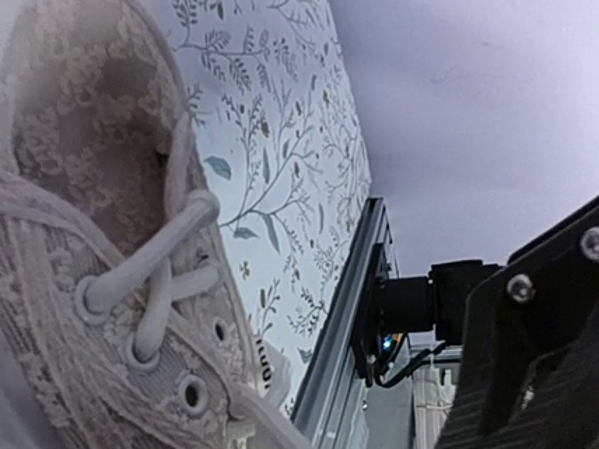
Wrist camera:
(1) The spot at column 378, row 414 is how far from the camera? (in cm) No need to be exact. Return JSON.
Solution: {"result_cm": 52}
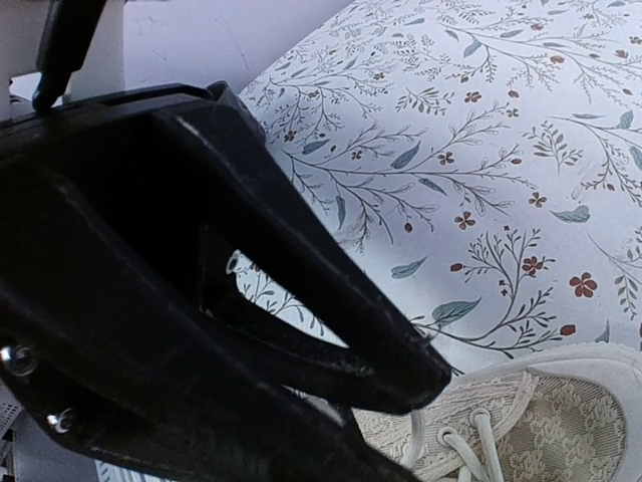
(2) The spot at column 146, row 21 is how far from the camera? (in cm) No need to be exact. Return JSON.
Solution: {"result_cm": 45}
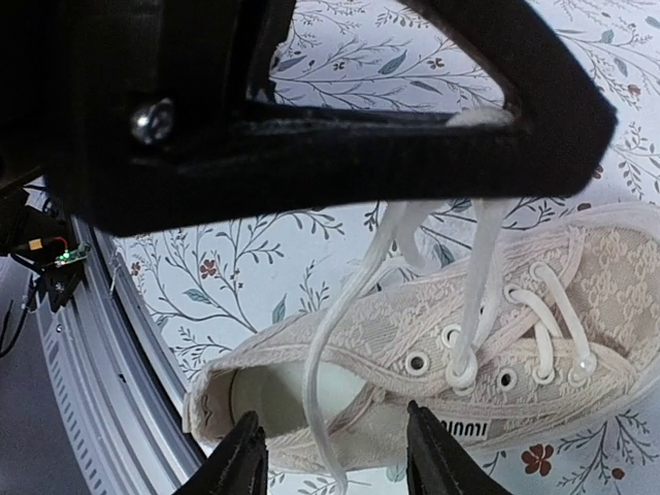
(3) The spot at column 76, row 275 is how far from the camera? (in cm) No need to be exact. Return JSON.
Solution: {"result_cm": 32}
